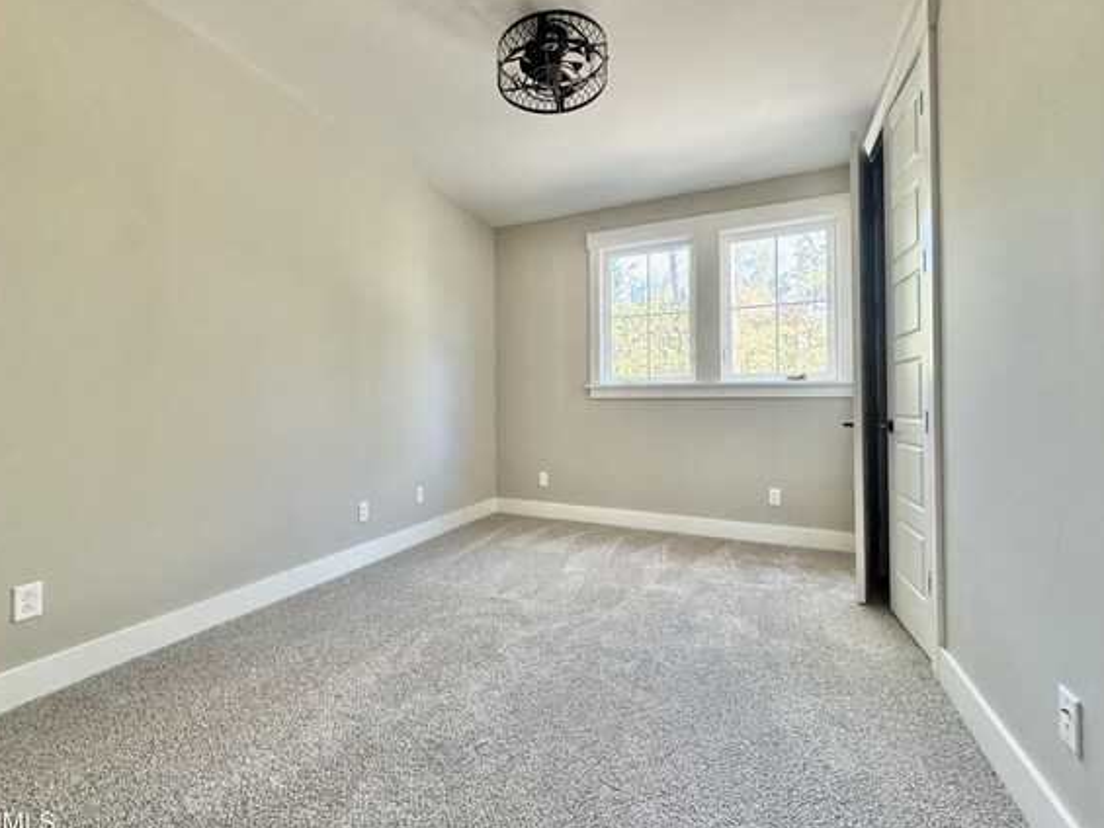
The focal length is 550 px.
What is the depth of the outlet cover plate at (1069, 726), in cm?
110.0
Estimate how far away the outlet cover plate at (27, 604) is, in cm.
179.3
